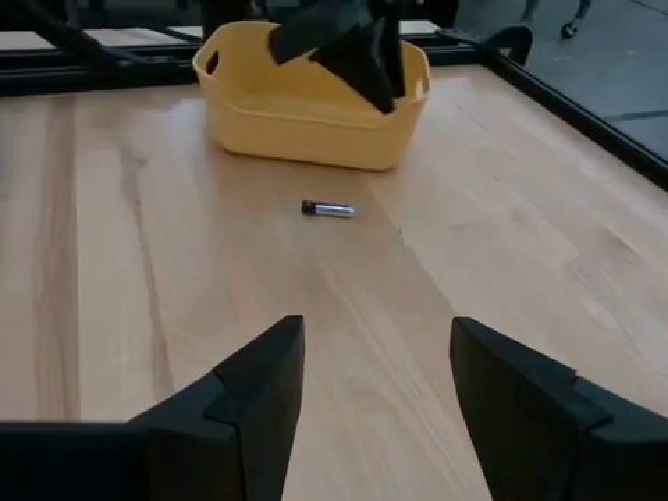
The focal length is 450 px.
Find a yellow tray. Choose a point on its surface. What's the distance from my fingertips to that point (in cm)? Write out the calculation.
Where the fingertips would meet: pixel (381, 330), depth ~ 10.9 cm
Yellow tray: pixel (309, 106), depth ~ 48.3 cm
Ahead = object depth - fingertip depth = 48.3 - 10.9 = 37.4 cm
Right of the fingertips ~ -4.1 cm
Down from the fingertips ~ -17.7 cm
Straight-line distance = sqrt(ahead**2 + right**2 + down**2) = sqrt(37.4**2 + (-4.1)**2 + (-17.7)**2) = 41.6 cm
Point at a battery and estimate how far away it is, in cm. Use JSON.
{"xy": [312, 208], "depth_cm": 36.2}
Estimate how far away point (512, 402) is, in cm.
7.6
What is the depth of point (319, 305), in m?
0.296
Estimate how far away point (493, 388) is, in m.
0.083
